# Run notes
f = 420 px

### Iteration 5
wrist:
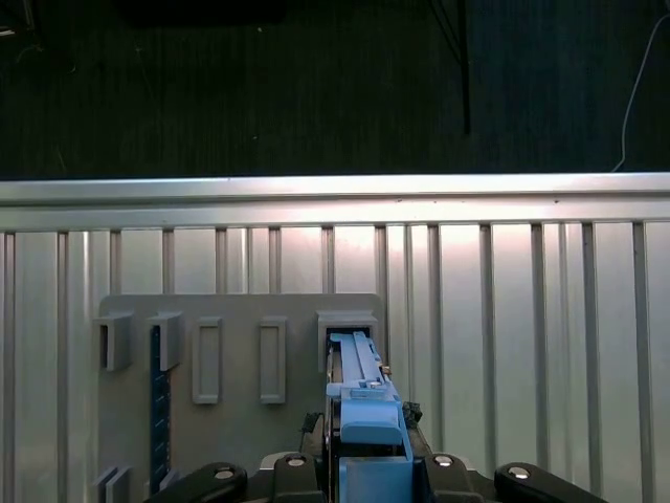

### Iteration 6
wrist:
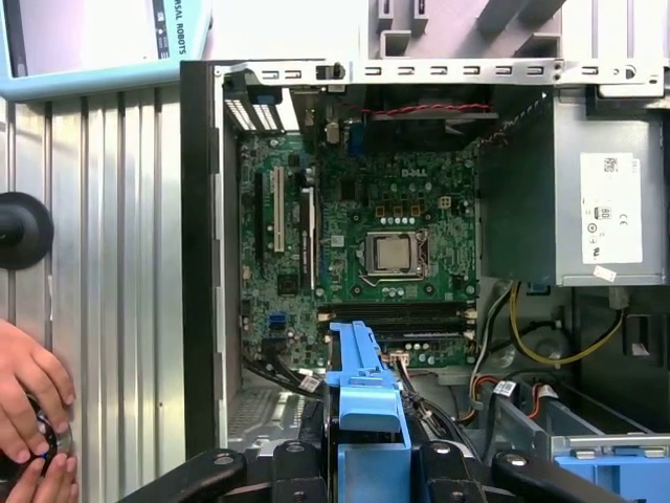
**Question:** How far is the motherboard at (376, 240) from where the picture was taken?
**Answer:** Roughly 0.423m

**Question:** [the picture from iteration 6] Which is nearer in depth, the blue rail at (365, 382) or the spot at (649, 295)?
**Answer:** The blue rail at (365, 382)

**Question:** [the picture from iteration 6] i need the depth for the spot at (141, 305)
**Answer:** Roughly 0.446m

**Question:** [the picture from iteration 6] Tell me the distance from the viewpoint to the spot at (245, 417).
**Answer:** Roughly 0.347m

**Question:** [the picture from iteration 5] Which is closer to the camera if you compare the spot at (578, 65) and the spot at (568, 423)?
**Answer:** The spot at (568, 423)

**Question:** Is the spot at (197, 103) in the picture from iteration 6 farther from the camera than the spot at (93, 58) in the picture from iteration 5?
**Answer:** No

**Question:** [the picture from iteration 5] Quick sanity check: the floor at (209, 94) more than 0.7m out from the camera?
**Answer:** Yes

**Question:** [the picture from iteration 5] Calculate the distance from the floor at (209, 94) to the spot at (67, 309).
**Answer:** Roughly 0.959m

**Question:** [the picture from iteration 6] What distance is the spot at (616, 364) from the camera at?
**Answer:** Roughly 0.363m

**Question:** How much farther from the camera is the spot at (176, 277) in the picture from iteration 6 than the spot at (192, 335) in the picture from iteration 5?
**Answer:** 0.159m

